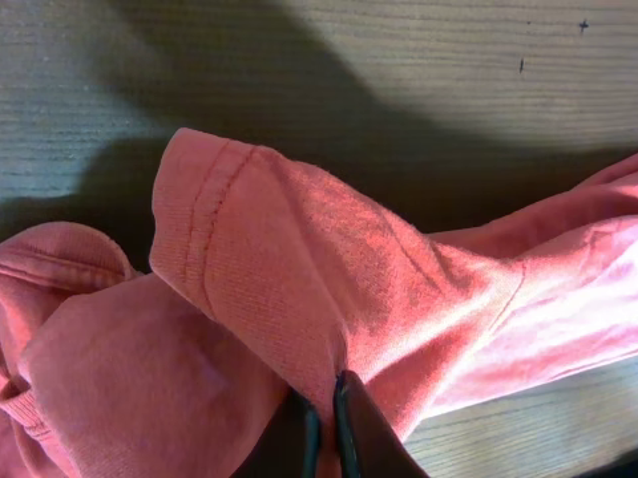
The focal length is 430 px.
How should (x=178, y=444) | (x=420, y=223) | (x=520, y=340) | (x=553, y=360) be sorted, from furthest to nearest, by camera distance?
(x=553, y=360), (x=520, y=340), (x=420, y=223), (x=178, y=444)

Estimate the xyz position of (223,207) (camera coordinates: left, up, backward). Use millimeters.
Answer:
(26, 9, -120)

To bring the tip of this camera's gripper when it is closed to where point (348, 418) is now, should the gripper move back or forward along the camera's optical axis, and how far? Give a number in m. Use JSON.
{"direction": "back", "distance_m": 0.024}

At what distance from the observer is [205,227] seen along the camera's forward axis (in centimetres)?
11.8

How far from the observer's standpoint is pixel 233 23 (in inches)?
6.37

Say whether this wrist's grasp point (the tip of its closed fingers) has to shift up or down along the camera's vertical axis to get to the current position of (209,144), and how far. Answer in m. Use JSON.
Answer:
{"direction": "up", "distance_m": 0.062}

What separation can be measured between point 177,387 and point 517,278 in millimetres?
165

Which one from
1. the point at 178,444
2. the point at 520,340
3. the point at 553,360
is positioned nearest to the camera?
the point at 178,444

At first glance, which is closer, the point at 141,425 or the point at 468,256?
the point at 141,425

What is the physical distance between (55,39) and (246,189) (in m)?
0.09

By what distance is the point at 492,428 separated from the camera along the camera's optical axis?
314mm

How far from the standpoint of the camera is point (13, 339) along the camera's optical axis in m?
0.15

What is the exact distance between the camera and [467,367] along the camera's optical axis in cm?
25.8

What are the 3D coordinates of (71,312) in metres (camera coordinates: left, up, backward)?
(0.081, -0.024, -0.143)

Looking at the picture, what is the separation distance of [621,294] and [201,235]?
276 mm

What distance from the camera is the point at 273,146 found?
0.605ft

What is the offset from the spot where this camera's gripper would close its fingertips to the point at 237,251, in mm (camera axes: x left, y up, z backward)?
(23, 31, -20)

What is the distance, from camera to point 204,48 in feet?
0.53

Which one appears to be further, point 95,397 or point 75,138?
point 75,138

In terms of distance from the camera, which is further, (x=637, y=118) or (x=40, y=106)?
(x=637, y=118)

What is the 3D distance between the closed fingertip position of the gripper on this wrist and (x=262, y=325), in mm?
22

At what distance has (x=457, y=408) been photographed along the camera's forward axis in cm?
27.7

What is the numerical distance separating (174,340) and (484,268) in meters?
0.14

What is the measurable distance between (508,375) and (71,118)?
0.920ft

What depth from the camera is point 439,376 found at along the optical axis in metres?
0.21

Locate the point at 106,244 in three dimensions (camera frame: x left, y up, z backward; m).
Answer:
(0.078, -0.002, -0.159)

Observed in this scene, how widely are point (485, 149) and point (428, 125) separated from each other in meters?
0.04
